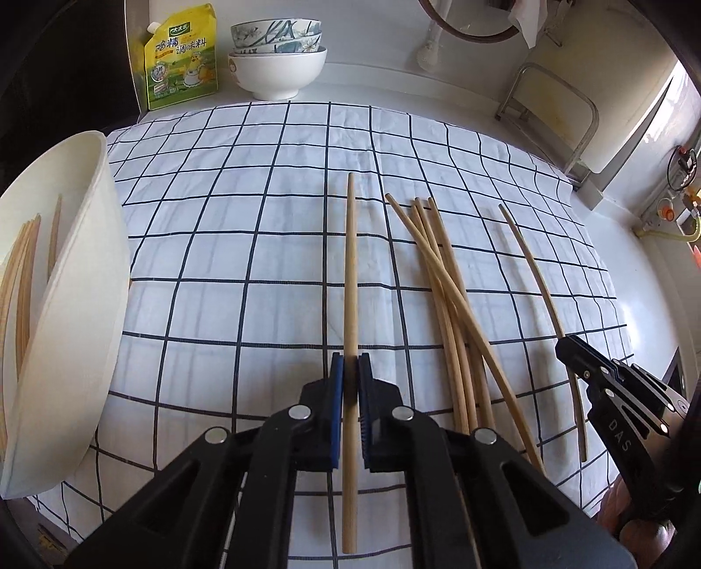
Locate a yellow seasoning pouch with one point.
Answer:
[182, 57]

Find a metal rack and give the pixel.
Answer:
(552,110)

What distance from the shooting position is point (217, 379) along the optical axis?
12.2 cm

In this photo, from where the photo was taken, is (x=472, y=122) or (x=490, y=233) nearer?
(x=490, y=233)

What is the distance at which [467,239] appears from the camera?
19.8 cm

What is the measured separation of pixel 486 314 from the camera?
0.545 ft

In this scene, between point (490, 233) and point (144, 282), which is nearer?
point (144, 282)

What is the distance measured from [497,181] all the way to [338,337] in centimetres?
26.1

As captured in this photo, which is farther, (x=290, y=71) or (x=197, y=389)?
(x=290, y=71)

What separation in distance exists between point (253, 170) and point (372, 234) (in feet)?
0.384

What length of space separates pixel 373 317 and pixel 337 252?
4.9 centimetres

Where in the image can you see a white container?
[75,307]

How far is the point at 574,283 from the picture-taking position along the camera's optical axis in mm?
202

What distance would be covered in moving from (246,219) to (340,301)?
0.090 metres

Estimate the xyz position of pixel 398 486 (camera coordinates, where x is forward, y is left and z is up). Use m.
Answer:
(0.108, -0.024, -0.097)

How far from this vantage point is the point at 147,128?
21.7 cm

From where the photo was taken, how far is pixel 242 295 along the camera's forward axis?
0.481 ft

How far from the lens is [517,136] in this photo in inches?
14.64

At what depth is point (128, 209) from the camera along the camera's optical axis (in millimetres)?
165

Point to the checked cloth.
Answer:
[228, 228]

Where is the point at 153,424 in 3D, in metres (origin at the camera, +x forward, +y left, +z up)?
(0.101, 0.105, -0.070)
